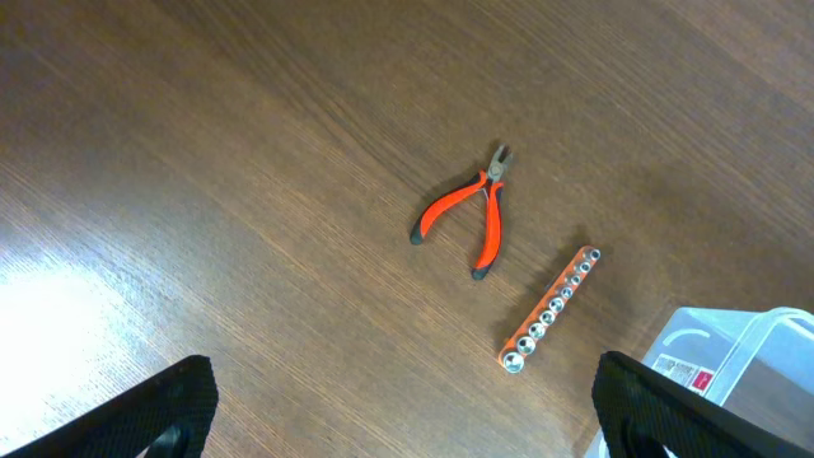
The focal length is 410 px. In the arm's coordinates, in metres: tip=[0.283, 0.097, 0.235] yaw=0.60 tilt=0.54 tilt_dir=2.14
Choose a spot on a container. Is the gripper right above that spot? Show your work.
Container: pixel (735, 355)
Going straight down, the gripper lands at: (401, 296)
Offset right in the image ≈ 0.206 m
Offset up in the image ≈ -0.028 m
Image right, in the arm's axes = (cos(yaw), sin(yaw)) = (cos(0.60), sin(0.60)) = (0.825, 0.565)
Image up, in the arm's axes = (-sin(yaw), cos(yaw)) = (-0.565, 0.825)
Move = offset right × image right + offset up × image up = 0.206 × (0.825, 0.565) + (-0.028) × (-0.565, 0.825) = (0.186, 0.093) m
Goal = tip + move = (0.283, 0.097) + (0.186, 0.093) = (0.469, 0.190) m
Distance to move = √(0.186² + 0.093²) = 0.208 m
Lined up (within 0.02 m)? 0.208 ≥ 0.02, so no
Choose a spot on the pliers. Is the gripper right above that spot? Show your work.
Pliers: pixel (485, 182)
Going straight down, the gripper lands at: (401, 296)
Offset right in the image ≈ 0.068 m
Offset up in the image ≈ 0.094 m
Image right, in the arm's axes = (cos(yaw), sin(yaw)) = (cos(0.60), sin(0.60)) = (0.825, 0.565)
Image up, in the arm's axes = (-sin(yaw), cos(yaw)) = (-0.565, 0.825)
Move = offset right × image right + offset up × image up = 0.068 × (0.825, 0.565) + 0.094 × (-0.565, 0.825) = (0.003, 0.116) m
Goal = tip + move = (0.283, 0.097) + (0.003, 0.116) = (0.286, 0.213) m
Distance to move = √(0.003² + 0.116²) = 0.116 m
Lined up (within 0.02 m)? 0.116 ≥ 0.02, so no
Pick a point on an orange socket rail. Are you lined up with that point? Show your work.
Orange socket rail: pixel (522, 345)
Going straight down, the gripper lands at: (401, 296)
Offset right in the image ≈ 0.096 m
Offset up in the image ≈ -0.037 m
Image right, in the arm's axes = (cos(yaw), sin(yaw)) = (cos(0.60), sin(0.60)) = (0.825, 0.565)
Image up, in the arm's axes = (-sin(yaw), cos(yaw)) = (-0.565, 0.825)
Move = offset right × image right + offset up × image up = 0.096 × (0.825, 0.565) + (-0.037) × (-0.565, 0.825) = (0.100, 0.024) m
Goal = tip + move = (0.283, 0.097) + (0.100, 0.024) = (0.383, 0.121) m
Distance to move = √(0.100² + 0.024²) = 0.103 m
Lined up (within 0.02 m)? 0.103 ≥ 0.02, so no
